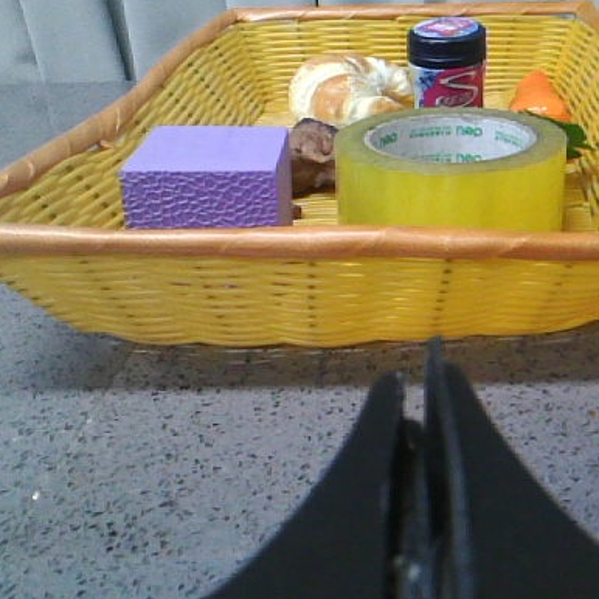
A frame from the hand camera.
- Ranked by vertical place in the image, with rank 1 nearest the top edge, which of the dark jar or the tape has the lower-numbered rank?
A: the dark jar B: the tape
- A
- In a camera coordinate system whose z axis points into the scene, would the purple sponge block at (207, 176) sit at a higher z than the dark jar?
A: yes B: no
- B
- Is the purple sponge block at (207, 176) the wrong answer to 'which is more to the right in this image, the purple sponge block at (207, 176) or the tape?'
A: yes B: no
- A
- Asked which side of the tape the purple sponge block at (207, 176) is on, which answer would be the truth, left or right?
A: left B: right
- A
